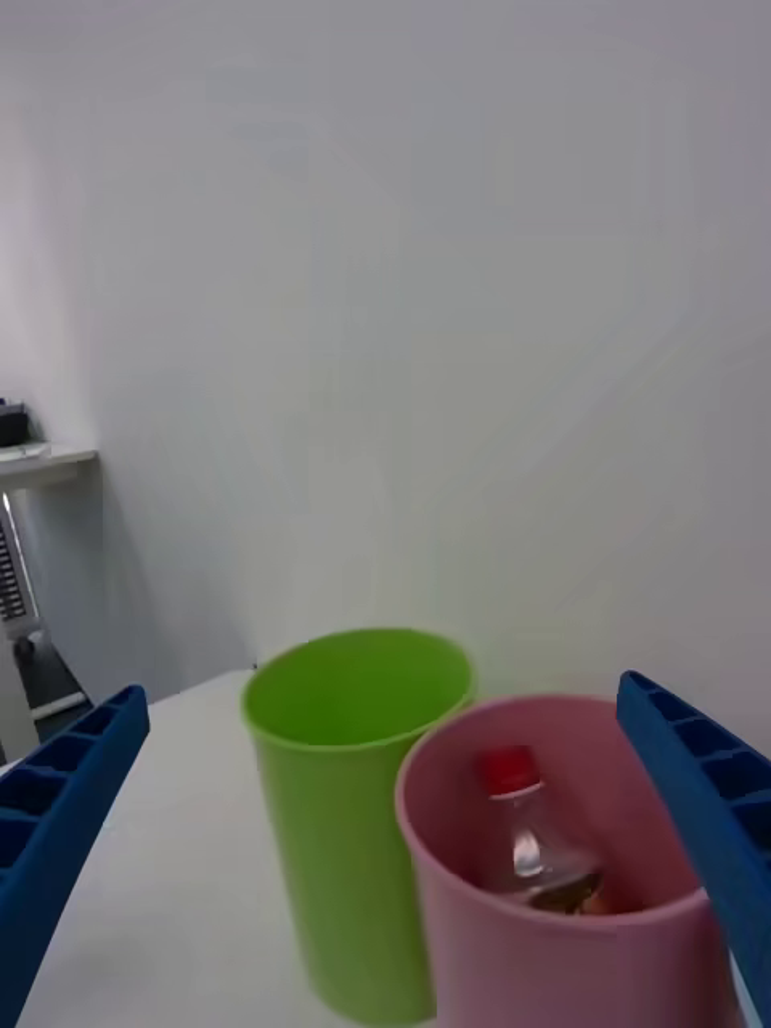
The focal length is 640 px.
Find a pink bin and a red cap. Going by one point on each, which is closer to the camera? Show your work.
Pink bin: at (673, 958), depth ≈ 24.0 cm
Red cap: at (513, 768), depth ≈ 37.2 cm
Depths: 24.0 < 37.2
Closer to the camera: pink bin
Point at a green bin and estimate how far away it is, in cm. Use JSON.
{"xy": [357, 718], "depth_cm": 50.9}
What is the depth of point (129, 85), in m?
0.846
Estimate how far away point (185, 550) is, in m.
1.058
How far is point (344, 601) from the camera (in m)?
0.743
